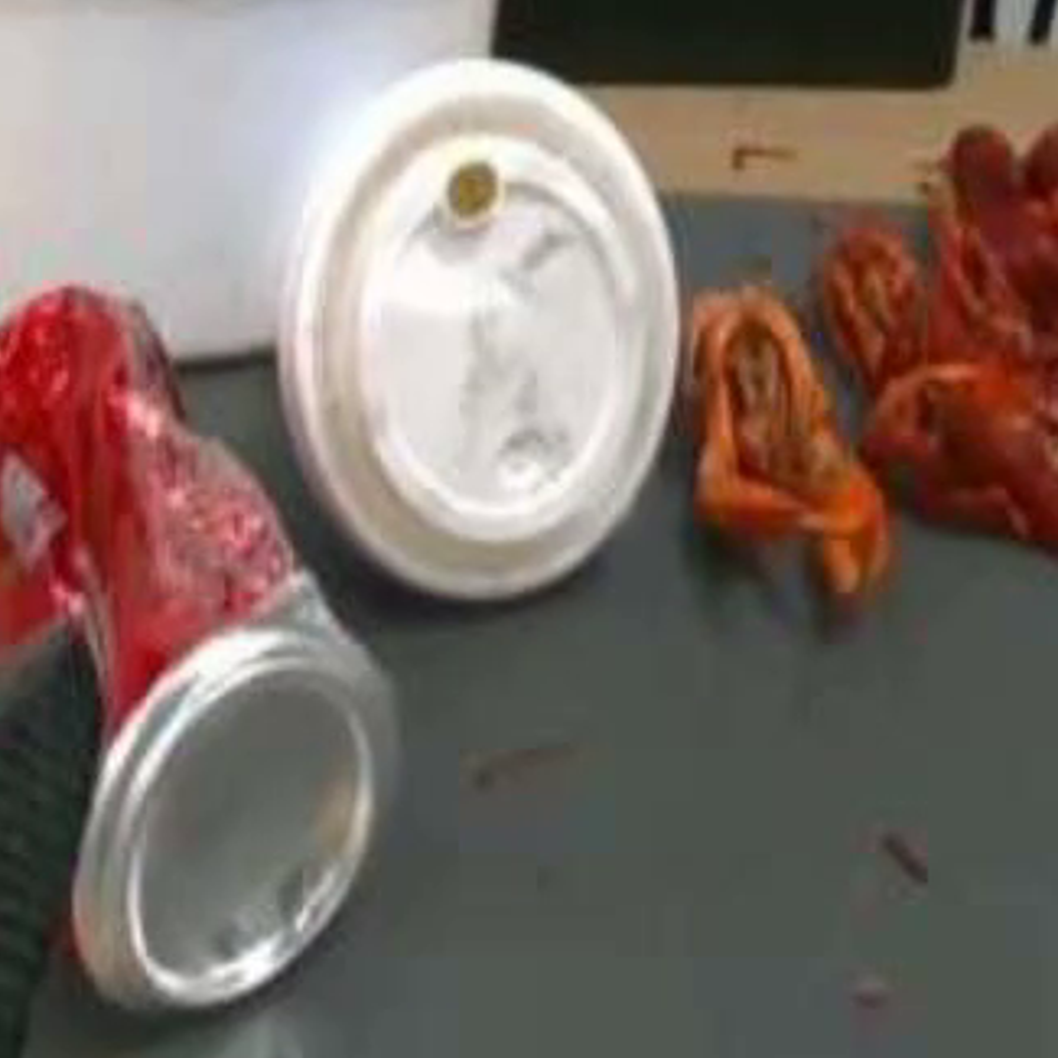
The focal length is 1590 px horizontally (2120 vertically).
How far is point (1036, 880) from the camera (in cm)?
29.7
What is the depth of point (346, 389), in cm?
33.8
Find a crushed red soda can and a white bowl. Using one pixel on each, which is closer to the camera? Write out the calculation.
Crushed red soda can: at (99, 522), depth ≈ 29.8 cm
White bowl: at (99, 34), depth ≈ 40.5 cm
Depths: 29.8 < 40.5
Closer: crushed red soda can
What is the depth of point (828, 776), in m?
0.320
